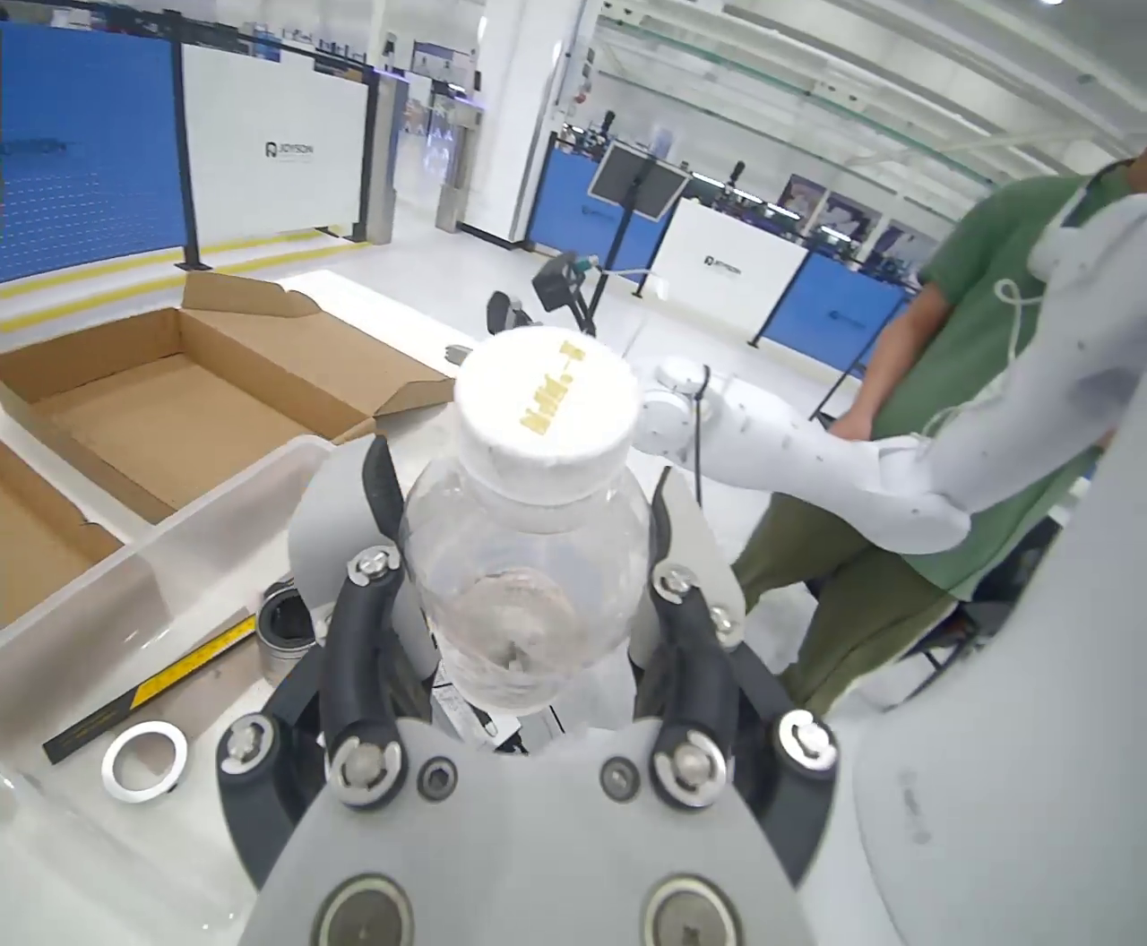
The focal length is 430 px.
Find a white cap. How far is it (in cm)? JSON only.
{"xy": [547, 405], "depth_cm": 7.9}
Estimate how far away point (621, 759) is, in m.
0.062
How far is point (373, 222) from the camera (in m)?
3.712
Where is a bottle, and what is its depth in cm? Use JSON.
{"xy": [523, 540], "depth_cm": 9.1}
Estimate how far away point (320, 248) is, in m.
3.231
